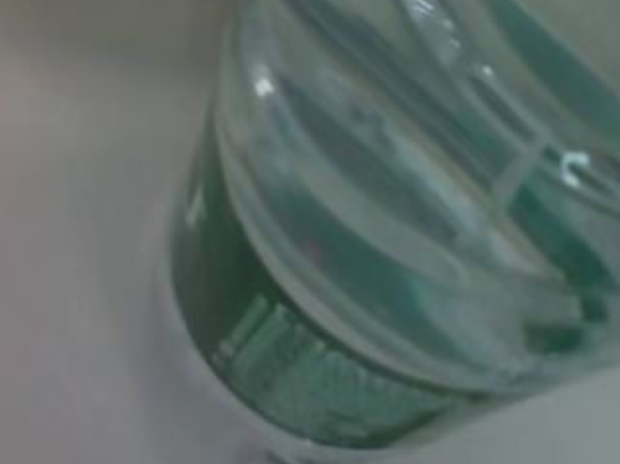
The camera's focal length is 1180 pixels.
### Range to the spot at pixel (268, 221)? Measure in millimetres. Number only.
124

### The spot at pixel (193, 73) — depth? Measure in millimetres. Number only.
217

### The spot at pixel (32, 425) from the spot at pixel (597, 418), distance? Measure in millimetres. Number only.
98

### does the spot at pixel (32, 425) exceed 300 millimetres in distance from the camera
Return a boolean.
False

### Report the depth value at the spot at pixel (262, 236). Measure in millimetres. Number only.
125

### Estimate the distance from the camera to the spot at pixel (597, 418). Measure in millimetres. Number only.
215

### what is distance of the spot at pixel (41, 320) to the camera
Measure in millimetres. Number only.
200

